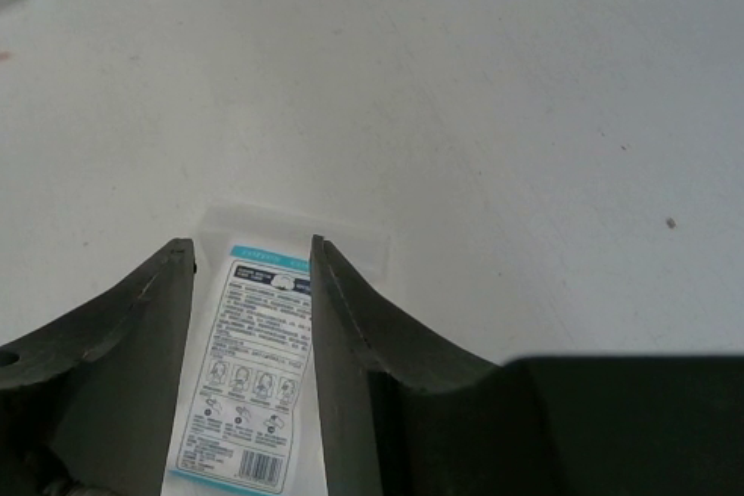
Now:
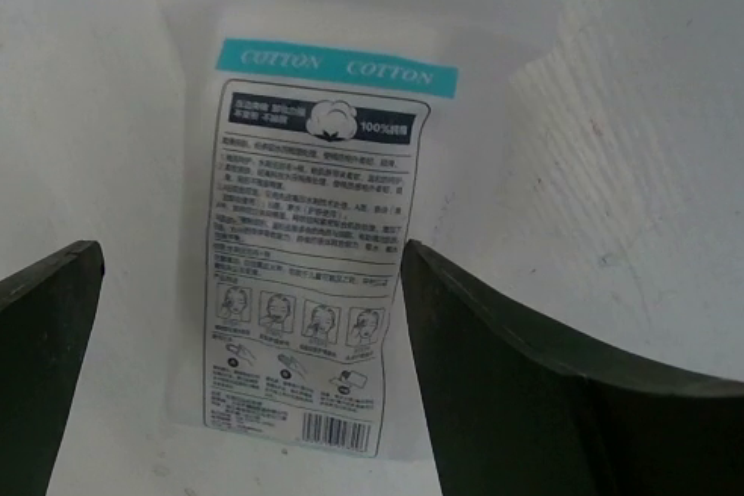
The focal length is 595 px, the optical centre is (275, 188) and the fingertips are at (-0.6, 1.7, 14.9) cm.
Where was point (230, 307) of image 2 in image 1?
[215, 374]
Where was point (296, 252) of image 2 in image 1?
[257, 343]
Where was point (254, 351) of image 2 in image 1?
[222, 404]
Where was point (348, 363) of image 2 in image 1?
[276, 410]
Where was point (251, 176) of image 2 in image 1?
[241, 302]
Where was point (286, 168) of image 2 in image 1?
[258, 300]
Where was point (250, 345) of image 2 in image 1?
[220, 399]
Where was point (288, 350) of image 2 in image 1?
[242, 402]
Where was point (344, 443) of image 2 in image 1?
[264, 477]
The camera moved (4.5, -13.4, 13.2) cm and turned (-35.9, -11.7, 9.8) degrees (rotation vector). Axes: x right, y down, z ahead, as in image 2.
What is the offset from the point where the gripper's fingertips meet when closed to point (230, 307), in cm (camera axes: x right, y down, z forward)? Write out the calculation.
Match in image 1: (215, 374)
Lens distortion: small
Corrected for the turn = (215, 374) rotated by (35.9, 11.7, -9.8) degrees = (340, -14)
Shift in y = -14 - 307 = -321 px
Pixels from centre = -14 - 188 = -202 px
Depth = (focal length * move down - pixels from centre * move ahead) / shift = (595 * (-13.4) - (-202) * 13.2) / (-321) = (-7973 - (-2666.4)) / (-321) = -5306.6 / (-321) = 16.5 cm
Right of the camera = (x - centre x) * depth / focal length = (230 - 275) * 16.5 / 595 = -1.2 cm
Down from the camera = (y - centre y) * depth / focal length = (307 - 188) * 16.5 / 595 = 3.3 cm
Offset = (right, down, depth) - fingertips = (-1.2, 3.3, 16.5) - (-0.6, 1.7, 14.9) = (-0.6, 1.6, 1.6) cm
Is that point where the fingertips would close? no
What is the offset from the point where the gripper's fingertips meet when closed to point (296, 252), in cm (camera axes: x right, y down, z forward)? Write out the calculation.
Match in image 1: (257, 343)
Lens distortion: small
Corrected for the turn = (257, 343) rotated by (35.9, 11.7, -9.8) degrees = (379, -55)
Shift in y = -55 - 252 = -307 px
Pixels from centre = -55 - 188 = -243 px
Depth = (focal length * move down - pixels from centre * move ahead) / shift = (595 * (-13.4) - (-243) * 13.2) / (-307) = (-7973 - (-3207.6)) / (-307) = -4765.4 / (-307) = 15.5 cm
Right of the camera = (x - centre x) * depth / focal length = (296 - 275) * 15.5 / 595 = 0.5 cm
Down from the camera = (y - centre y) * depth / focal length = (252 - 188) * 15.5 / 595 = 1.7 cm
Offset = (right, down, depth) - fingertips = (0.5, 1.7, 15.5) - (-0.6, 1.7, 14.9) = (1.1, 0.0, 0.6) cm
Is that point where the fingertips would close? yes
